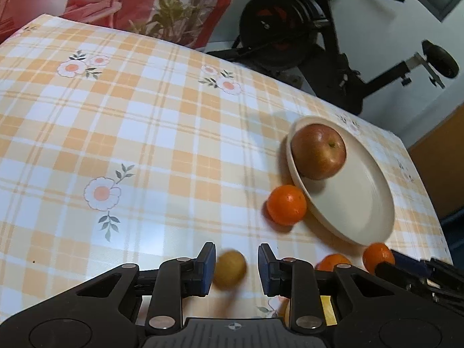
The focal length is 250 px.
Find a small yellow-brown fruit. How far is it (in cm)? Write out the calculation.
Location: (229, 272)
Opposite edges: (228, 290), (233, 249)
Apparent span = √((233 − 228)² + (290 − 249)²) = 41 px
True span ≈ 3.5 cm
Depth = focal length × true span ÷ apparent span = 250 × 3.5 ÷ 41 = 21.3 cm
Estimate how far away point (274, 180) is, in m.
0.27
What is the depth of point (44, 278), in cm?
13.0
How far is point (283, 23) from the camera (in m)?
1.06
